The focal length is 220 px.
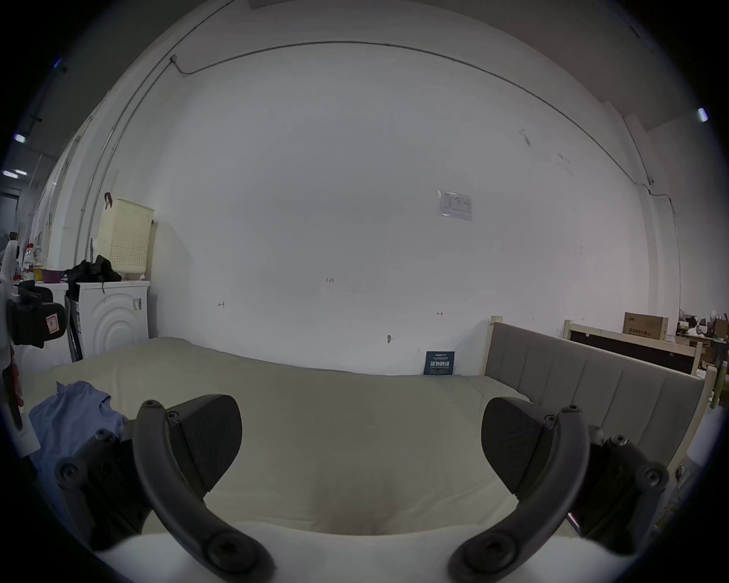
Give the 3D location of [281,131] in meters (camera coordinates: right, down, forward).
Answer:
(-0.537, -1.028, 1.069)

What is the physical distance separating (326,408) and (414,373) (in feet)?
2.032

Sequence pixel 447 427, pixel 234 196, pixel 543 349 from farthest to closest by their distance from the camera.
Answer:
1. pixel 234 196
2. pixel 543 349
3. pixel 447 427

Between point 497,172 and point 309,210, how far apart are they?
4.169ft

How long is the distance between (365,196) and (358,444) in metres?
1.127

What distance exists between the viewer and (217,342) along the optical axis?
108.8 cm

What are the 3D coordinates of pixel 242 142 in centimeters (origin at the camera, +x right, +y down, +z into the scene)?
(-81.1, -99.7, 105.7)

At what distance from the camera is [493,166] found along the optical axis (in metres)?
1.146

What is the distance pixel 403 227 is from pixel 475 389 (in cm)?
91.9

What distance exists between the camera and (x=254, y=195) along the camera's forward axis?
1.078 m

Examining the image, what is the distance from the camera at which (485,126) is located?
113.6 centimetres

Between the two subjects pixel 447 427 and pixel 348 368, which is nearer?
pixel 447 427

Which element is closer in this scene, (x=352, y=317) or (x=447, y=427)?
(x=447, y=427)

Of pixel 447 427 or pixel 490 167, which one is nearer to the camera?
pixel 447 427

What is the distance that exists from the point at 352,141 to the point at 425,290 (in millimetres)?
985

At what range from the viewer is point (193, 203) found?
1.055 metres

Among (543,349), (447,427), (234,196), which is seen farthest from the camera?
(234,196)

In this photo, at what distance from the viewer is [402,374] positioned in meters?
1.146

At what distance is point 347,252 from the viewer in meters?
1.116

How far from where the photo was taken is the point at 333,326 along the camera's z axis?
1121 mm

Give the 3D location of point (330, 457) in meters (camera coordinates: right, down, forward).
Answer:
(-0.088, 0.424, 0.443)

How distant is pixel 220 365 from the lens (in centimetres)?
87.8

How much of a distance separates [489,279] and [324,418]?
1146 mm
